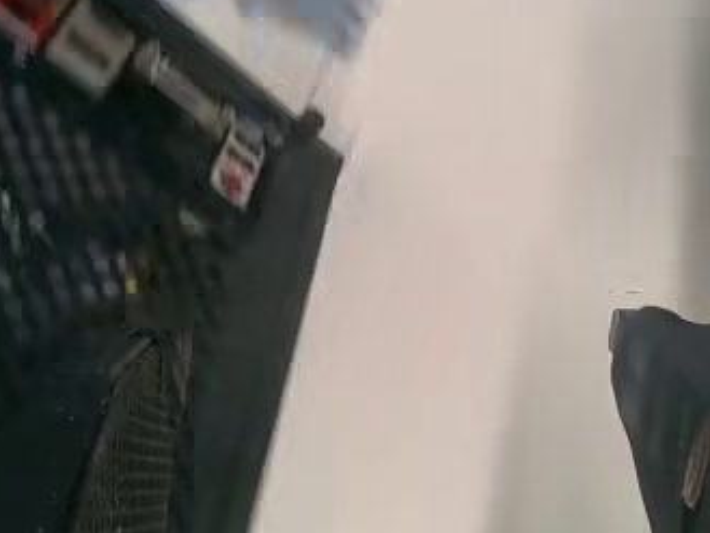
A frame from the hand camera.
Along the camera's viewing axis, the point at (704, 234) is 175 millimeters out.
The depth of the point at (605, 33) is 238 millimeters.
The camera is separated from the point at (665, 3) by 226 millimeters.
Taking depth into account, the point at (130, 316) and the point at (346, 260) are 78 millimeters apart.
